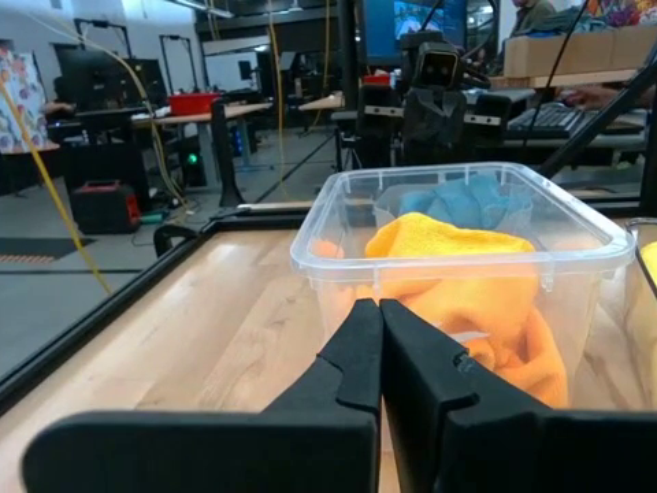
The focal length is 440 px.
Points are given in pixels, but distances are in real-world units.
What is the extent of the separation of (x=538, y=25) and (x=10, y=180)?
20.541ft

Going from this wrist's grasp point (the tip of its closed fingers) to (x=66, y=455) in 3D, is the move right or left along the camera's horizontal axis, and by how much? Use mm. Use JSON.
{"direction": "left", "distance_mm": 33}

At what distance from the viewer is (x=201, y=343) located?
0.460 meters

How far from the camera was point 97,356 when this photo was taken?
0.452 meters

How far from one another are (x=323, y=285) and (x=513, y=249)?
160 millimetres

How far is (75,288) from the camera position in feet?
9.503

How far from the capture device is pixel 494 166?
1.417 ft

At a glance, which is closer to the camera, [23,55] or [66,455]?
[66,455]

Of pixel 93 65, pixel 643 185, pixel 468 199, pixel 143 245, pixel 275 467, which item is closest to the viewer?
pixel 275 467

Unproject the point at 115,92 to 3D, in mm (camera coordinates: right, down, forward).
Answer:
(-2126, -1540, 4472)

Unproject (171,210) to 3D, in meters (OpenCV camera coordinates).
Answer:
(-1.543, -0.357, 4.410)

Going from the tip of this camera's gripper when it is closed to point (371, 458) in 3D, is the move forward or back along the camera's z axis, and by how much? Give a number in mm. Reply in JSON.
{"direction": "back", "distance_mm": 73}

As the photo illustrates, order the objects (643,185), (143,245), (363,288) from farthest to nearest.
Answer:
(143,245)
(643,185)
(363,288)

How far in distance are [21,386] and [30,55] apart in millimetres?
6099

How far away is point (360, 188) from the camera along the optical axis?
45.6 cm

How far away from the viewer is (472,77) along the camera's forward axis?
58.1 cm

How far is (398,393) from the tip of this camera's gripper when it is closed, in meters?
0.028

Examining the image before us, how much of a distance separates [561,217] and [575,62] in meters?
2.289

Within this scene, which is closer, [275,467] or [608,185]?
[275,467]

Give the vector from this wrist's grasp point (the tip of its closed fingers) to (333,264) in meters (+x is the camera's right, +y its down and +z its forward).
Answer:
(-0.010, -0.010, 0.125)

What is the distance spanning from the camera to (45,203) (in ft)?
17.274

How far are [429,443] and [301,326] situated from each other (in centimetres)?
41.4

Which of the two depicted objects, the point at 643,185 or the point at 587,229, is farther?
the point at 643,185

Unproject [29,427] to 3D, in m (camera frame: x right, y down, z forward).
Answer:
(-0.241, 0.146, 0.358)

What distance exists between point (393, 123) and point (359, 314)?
502mm

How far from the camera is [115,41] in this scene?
17.312 feet

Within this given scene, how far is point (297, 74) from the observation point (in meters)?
5.203
